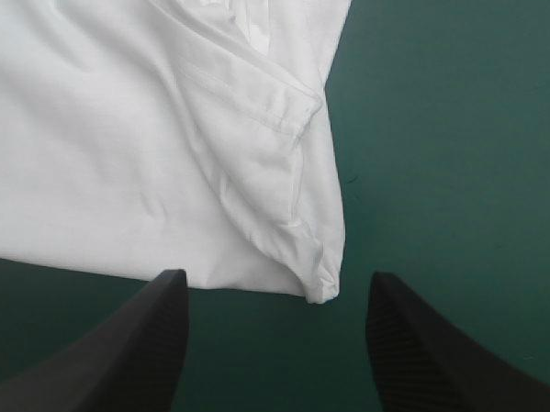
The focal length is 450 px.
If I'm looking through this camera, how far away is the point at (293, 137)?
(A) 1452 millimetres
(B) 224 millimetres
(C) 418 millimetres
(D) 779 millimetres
B
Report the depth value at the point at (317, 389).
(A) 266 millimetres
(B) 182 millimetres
A
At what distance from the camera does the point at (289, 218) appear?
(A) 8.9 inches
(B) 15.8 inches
A
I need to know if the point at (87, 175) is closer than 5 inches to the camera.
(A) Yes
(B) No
B
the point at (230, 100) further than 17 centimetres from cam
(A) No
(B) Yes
B
